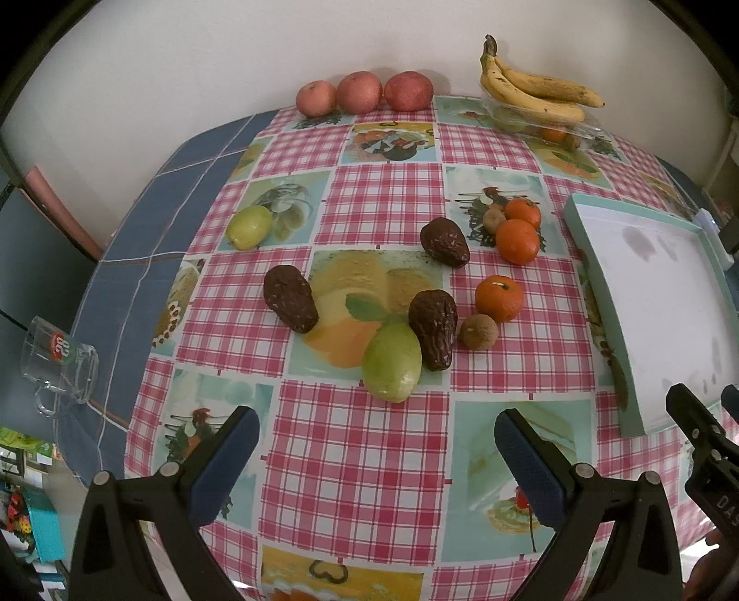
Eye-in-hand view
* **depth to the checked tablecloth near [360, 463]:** 17.4 cm
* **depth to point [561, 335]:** 19.3 cm
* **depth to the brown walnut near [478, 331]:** 18.2 cm
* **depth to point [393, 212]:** 26.2 cm
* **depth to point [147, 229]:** 32.7 cm
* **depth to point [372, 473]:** 17.0 cm
